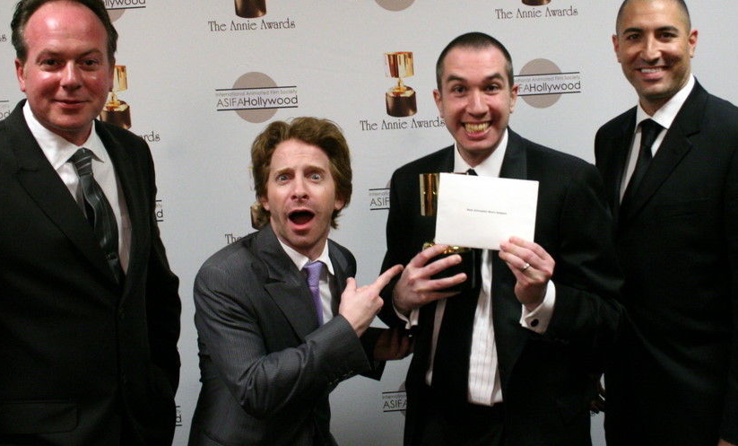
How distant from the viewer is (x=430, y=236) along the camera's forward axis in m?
1.89

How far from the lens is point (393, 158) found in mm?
2824

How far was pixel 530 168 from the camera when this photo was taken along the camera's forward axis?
72.7 inches

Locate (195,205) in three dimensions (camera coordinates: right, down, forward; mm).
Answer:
(-762, -75, 2800)

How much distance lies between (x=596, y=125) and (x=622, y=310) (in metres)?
1.28

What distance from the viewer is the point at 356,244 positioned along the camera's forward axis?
2866 millimetres

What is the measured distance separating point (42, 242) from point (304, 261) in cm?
71

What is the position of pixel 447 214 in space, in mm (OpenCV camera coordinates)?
(209, -21, 1672)

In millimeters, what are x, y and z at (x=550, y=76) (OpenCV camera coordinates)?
(815, -657, 2822)

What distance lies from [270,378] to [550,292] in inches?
30.7

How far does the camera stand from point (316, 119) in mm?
1998

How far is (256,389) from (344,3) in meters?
1.77

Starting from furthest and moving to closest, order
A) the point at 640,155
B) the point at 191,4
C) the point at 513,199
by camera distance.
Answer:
the point at 191,4 > the point at 640,155 > the point at 513,199

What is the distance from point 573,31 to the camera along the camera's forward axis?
9.20ft

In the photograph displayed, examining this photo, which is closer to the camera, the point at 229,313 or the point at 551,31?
the point at 229,313

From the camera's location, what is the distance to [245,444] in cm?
180

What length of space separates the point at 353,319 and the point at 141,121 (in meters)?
1.54

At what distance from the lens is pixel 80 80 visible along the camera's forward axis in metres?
1.65

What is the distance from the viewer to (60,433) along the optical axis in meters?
1.64

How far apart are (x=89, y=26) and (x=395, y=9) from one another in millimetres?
1435

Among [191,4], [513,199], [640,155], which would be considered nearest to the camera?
[513,199]

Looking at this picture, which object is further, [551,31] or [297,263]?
[551,31]

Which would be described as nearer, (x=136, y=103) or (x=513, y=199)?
(x=513, y=199)
